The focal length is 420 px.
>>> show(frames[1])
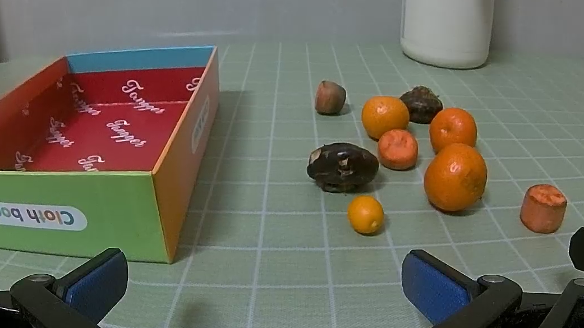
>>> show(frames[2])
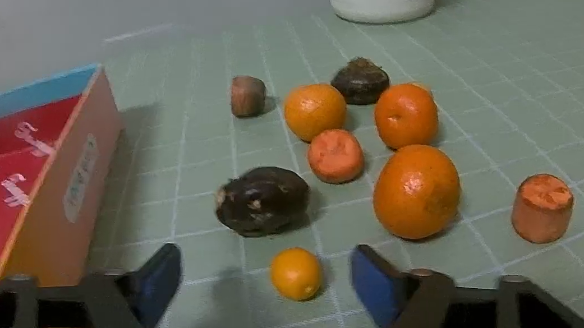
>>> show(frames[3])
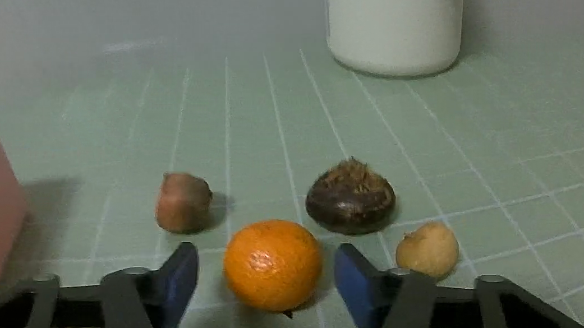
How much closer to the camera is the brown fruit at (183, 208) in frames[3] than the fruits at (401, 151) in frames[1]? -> 3.9in
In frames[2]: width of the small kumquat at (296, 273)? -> approx. 0.9in
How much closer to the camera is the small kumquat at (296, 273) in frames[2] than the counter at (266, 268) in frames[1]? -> 2.2in
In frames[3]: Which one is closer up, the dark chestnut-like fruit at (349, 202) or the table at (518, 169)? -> the dark chestnut-like fruit
